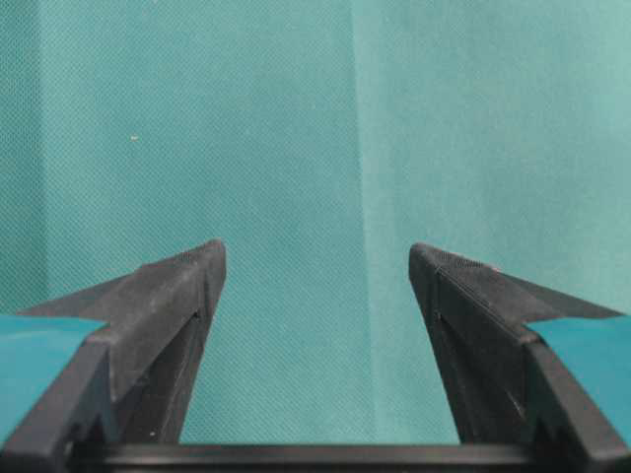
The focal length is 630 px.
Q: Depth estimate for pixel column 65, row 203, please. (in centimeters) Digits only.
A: 23.4
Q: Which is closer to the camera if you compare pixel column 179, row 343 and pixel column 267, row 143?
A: pixel column 179, row 343
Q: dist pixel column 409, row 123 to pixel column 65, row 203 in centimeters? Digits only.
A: 13.5
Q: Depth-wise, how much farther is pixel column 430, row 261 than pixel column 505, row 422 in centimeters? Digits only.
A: 4.1
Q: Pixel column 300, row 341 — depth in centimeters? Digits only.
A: 23.6
